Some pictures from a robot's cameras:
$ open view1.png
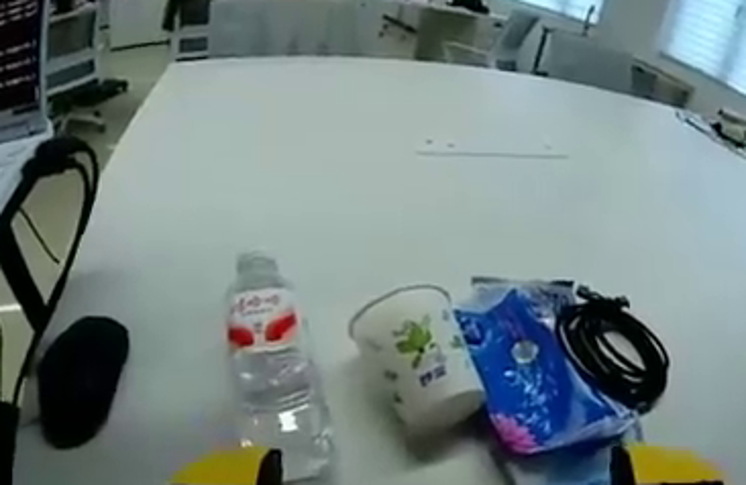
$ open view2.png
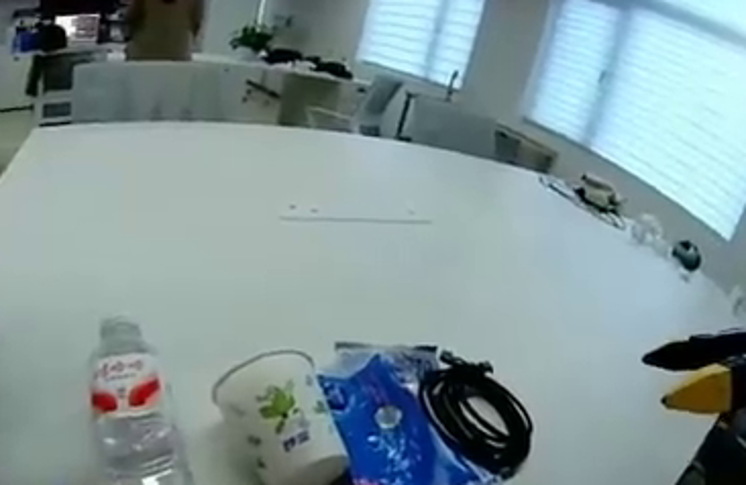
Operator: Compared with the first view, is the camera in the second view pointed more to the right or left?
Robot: Right
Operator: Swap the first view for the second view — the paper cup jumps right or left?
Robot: Left
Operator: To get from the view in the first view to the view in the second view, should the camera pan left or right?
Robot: Right
